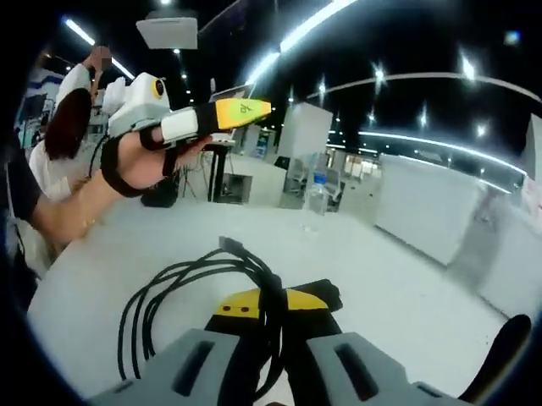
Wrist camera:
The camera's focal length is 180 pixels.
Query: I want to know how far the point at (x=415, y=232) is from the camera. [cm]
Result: About 45.4 centimetres from the camera.
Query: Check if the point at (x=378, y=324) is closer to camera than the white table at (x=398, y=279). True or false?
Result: true
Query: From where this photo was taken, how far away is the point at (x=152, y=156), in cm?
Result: It's roughly 15.0 centimetres from the lens.
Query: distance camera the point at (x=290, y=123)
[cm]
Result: About 465.6 centimetres.
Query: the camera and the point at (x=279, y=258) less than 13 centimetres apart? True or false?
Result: false
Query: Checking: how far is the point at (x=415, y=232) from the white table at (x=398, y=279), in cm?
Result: About 26.7 centimetres, straight-line.
